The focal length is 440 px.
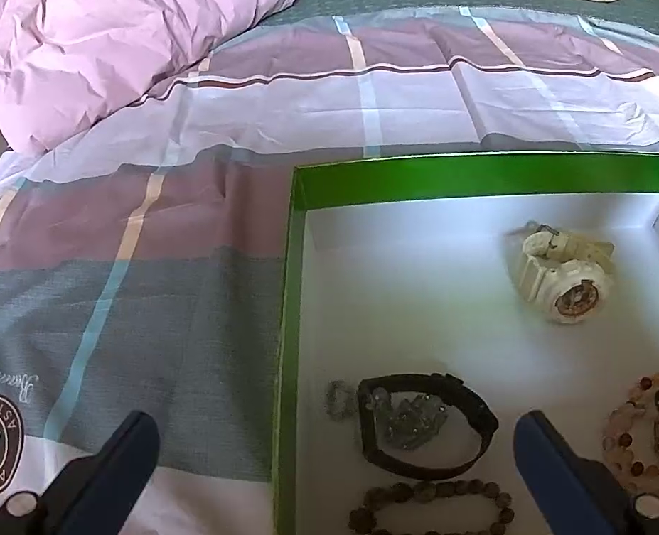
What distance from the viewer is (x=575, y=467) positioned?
73 millimetres

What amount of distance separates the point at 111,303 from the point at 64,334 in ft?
0.155

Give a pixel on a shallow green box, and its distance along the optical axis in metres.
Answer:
(484, 180), 0.254 metres

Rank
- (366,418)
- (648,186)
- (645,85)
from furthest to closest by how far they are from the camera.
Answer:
1. (645,85)
2. (648,186)
3. (366,418)

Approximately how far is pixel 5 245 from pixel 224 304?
28.8cm

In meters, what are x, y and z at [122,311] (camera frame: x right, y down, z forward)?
(-0.151, 0.031, 0.293)

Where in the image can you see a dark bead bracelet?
(431, 517)

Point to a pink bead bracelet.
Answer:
(647,442)

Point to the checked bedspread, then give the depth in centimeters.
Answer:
(207,123), 43.7 centimeters

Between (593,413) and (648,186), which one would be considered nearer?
(593,413)

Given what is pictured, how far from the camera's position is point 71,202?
390 mm

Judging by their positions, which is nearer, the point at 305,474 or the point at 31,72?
the point at 305,474

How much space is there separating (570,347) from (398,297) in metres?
0.114

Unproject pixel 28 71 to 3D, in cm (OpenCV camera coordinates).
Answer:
(-39.7, -26.5, 43.4)

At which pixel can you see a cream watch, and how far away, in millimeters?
(566, 276), 220 millimeters

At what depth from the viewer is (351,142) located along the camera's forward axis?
0.384 metres

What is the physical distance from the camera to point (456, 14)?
0.560 metres

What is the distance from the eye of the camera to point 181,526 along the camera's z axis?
0.640 ft

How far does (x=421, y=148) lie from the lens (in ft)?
1.210

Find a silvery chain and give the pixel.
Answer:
(409,418)

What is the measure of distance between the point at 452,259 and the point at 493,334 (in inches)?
2.40

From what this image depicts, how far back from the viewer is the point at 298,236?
0.795 feet

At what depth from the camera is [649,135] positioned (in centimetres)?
35.1
